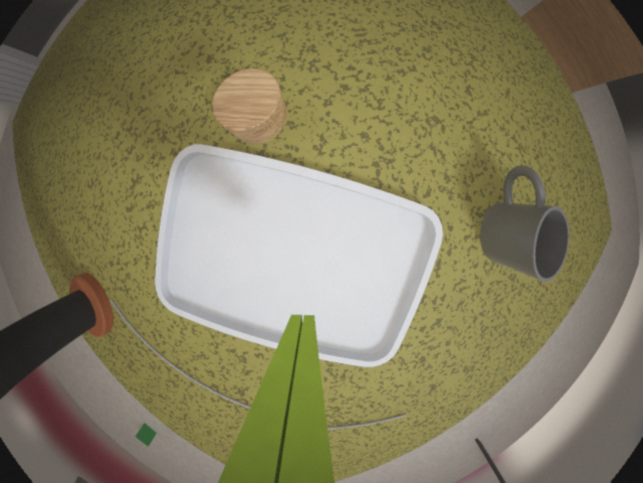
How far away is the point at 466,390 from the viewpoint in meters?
0.241

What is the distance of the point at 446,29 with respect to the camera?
0.533 feet

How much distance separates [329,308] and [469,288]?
0.500 feet

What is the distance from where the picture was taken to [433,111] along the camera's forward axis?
0.597ft

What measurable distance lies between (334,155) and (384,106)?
0.068 metres

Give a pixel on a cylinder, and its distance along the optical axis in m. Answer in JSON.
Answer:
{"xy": [250, 106], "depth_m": 0.139}

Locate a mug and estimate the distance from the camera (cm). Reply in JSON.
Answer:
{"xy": [520, 228], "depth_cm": 14.5}

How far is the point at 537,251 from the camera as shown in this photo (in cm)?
16.9

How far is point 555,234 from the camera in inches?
5.73

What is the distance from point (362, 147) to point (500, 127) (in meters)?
0.170

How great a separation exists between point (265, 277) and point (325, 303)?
2.30 inches

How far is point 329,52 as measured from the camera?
0.171m

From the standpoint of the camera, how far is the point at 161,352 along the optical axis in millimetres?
220

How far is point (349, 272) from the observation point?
0.203m

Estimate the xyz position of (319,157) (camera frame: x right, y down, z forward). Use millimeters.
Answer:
(-1, -71, 189)

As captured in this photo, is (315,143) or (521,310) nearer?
(315,143)

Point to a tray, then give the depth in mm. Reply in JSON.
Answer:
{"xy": [291, 254], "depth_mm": 199}

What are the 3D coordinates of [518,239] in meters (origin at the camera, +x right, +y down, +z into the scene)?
(0.165, -0.001, 0.146)

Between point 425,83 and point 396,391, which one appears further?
point 396,391

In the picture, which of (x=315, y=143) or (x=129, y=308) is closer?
(x=315, y=143)
